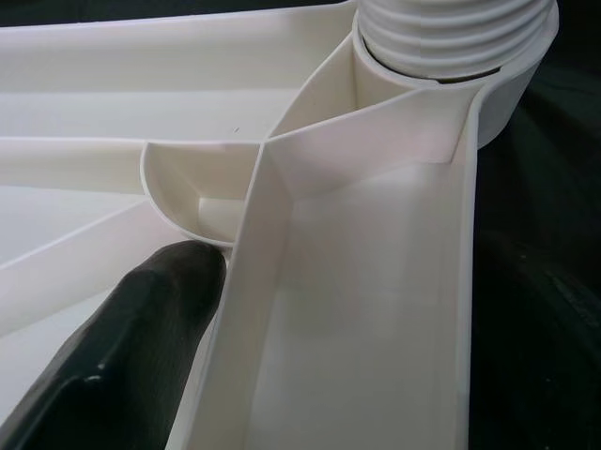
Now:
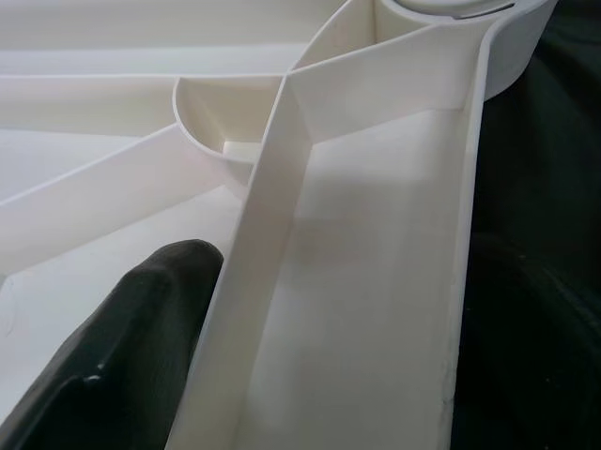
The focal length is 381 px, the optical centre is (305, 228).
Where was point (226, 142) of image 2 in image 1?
[202, 198]
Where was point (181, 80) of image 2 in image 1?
[149, 145]
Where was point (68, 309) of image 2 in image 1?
hidden
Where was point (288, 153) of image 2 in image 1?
[270, 219]
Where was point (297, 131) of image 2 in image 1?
[278, 193]
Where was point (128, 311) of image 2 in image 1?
on the gripper
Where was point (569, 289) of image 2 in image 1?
on the gripper
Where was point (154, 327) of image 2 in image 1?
on the gripper
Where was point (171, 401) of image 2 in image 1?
on the gripper
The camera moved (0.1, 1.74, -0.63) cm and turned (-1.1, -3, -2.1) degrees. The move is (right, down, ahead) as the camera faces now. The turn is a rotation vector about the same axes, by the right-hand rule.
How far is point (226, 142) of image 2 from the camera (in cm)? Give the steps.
Match in image 1: (202, 198)
Lens distortion: small
Without the rotation = (202, 198) rotated by (1.1, 3, 2.1) degrees = (224, 188)
Shift in y = 188 - 142 = 46 px
Pixels from centre = 188 - 228 = -40 px
Depth = (focal length * move down - pixels from centre * move ahead) / shift = (381 * 1.74 - (-40) * (-0.63)) / 46 = (662.94 - 25.2) / 46 = 637.74 / 46 = 13.9 cm
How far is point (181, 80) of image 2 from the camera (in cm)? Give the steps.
Match in image 1: (149, 145)
Lens distortion: small
Without the rotation = (149, 145) rotated by (1.1, 3, 2.1) degrees = (174, 134)
Shift in y = 134 - 80 = 54 px
Pixels from centre = 134 - 228 = -94 px
Depth = (focal length * move down - pixels from centre * move ahead) / shift = (381 * 1.74 - (-94) * (-0.63)) / 54 = (662.94 - 59.22) / 54 = 603.72 / 54 = 11.2 cm
